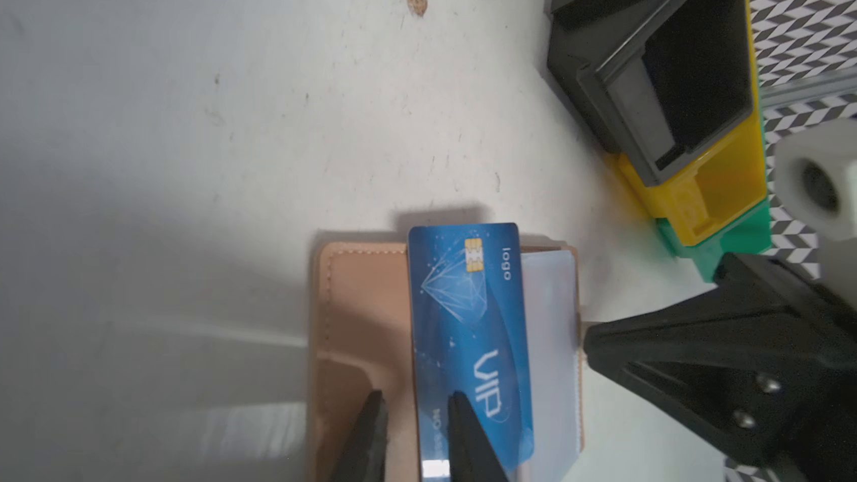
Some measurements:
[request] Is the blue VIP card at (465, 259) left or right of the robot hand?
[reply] Right
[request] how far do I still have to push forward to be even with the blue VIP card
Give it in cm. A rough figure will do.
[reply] 2 centimetres
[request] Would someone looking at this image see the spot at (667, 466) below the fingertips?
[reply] Yes
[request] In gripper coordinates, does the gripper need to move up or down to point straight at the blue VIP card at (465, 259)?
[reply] Up
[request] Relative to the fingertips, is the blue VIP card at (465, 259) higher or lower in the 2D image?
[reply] Higher
